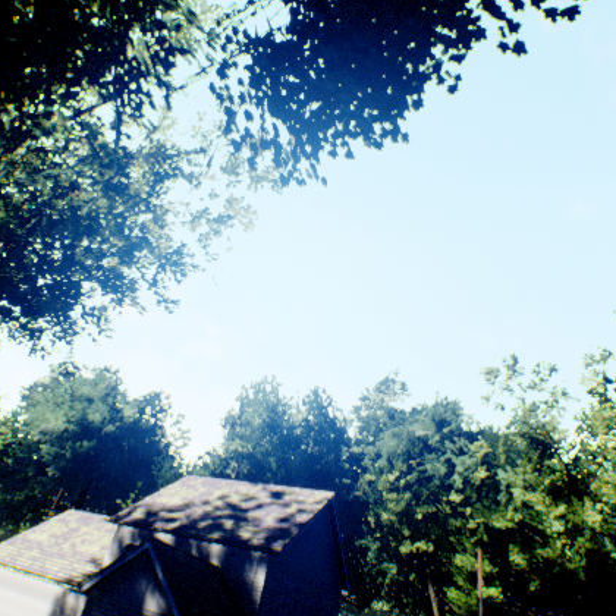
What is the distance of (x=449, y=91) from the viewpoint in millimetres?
11683

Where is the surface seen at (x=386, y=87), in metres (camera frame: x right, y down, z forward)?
(1.73, -4.92, 10.33)

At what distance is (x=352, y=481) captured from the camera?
6841 centimetres

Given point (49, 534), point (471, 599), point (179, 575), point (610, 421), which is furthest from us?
point (471, 599)

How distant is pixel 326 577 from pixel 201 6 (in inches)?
1151

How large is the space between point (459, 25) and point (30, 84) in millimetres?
11036

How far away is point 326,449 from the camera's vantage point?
69.0 m

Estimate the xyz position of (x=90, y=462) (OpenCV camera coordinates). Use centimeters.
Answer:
(-3578, 2522, 7661)

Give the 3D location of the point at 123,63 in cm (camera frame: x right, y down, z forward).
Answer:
(-404, -534, 992)

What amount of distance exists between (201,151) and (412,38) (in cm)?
1481

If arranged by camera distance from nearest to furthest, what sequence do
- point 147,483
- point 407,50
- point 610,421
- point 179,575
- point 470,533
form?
point 407,50, point 179,575, point 610,421, point 470,533, point 147,483

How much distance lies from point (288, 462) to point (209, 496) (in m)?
40.7

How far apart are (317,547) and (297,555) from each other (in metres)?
2.61

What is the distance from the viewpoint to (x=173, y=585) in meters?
18.2

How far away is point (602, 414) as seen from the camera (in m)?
26.7

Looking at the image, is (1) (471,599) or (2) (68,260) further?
(1) (471,599)

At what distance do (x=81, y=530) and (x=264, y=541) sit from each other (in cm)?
1660

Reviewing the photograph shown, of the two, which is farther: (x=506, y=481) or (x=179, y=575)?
(x=506, y=481)

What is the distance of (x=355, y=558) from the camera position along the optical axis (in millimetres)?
60289

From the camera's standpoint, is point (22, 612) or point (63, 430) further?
point (63, 430)

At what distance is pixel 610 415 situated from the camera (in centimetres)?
2495

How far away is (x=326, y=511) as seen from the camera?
29.1 metres

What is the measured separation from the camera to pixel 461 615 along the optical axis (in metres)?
49.1
